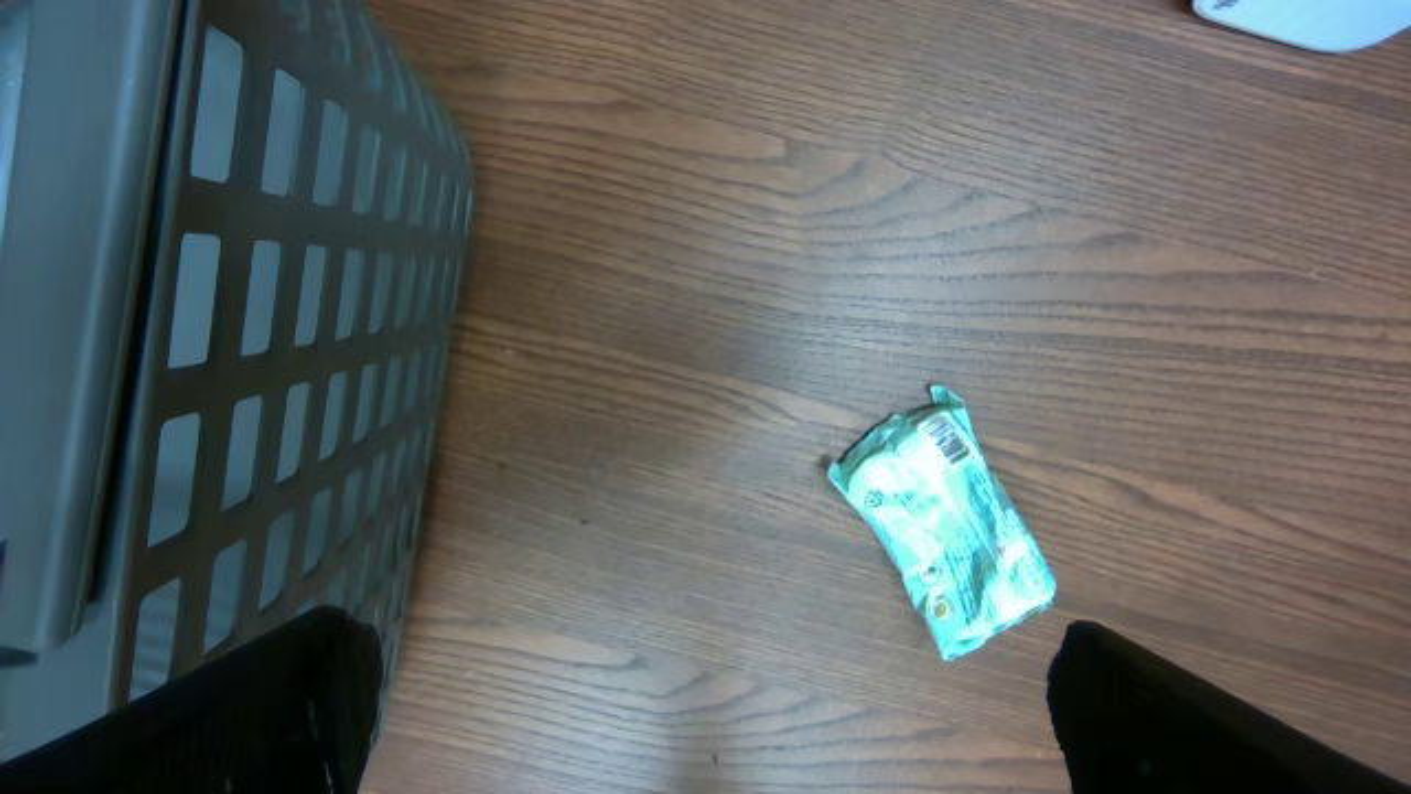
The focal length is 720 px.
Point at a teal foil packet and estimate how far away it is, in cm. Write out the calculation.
Position in the image: (913, 477)
Edges: (885, 422), (1013, 625)
Size in pixels = sqrt((1013 - 885)^2 + (625 - 422)^2) = 240 px
True size ≈ 11.7 cm
Distance from the camera = focal length * true size / size in pixels = 720 * 11.7 / 240 = 35.1 cm
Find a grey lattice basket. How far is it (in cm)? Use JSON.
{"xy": [300, 261], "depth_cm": 17.2}
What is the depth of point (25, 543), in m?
0.097
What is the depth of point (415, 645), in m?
0.398
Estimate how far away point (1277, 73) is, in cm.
35.1
